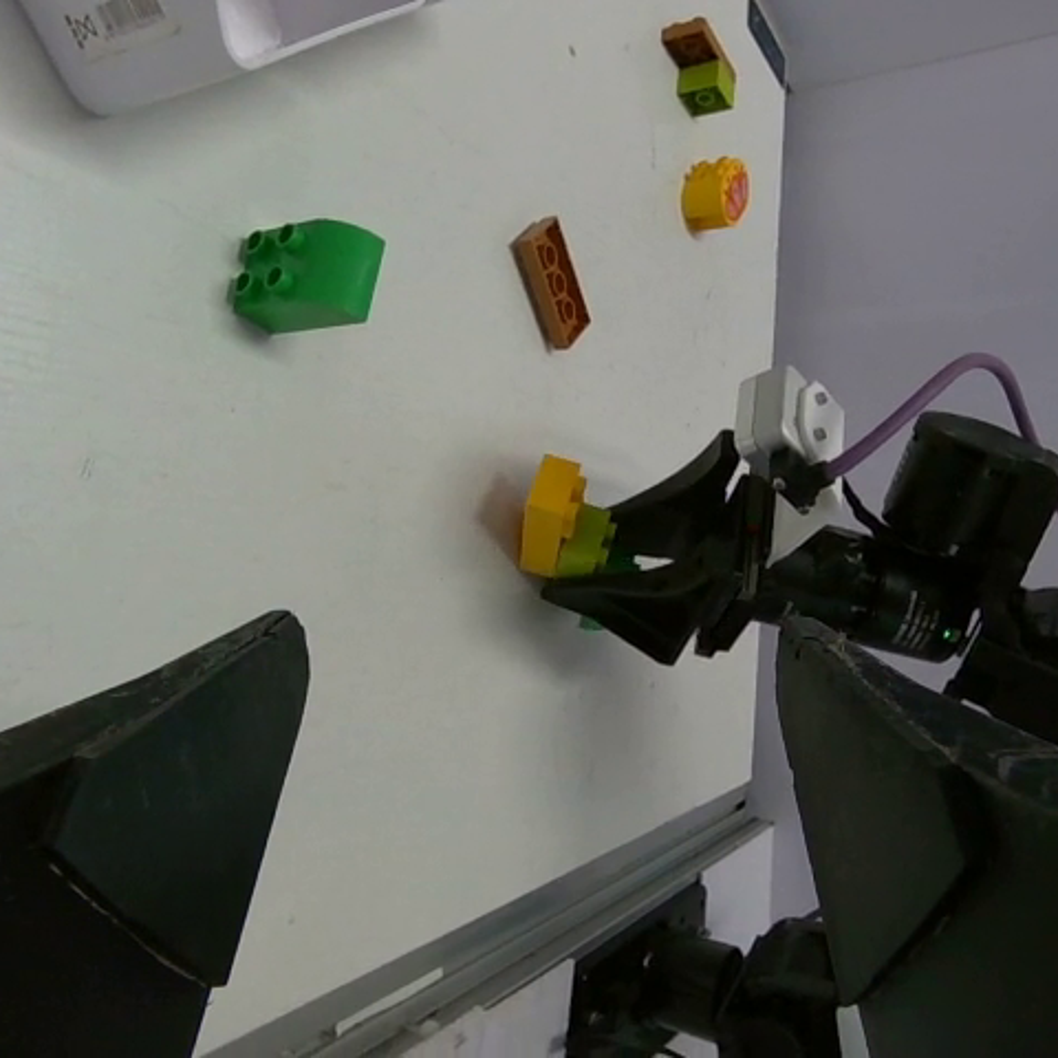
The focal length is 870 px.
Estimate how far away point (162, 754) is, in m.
0.098
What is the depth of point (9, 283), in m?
0.241
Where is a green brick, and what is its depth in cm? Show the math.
Position in the image: (307, 276)
Edge pixels: (232, 284), (379, 266)
Apparent size = sqrt((379 - 232)^2 + (284 - 266)^2) = 148 px
Physical size ≈ 5.4 cm
Distance = focal length * physical size / apparent size = 870 * 5.4 / 148 = 31.7 cm
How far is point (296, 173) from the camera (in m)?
0.327
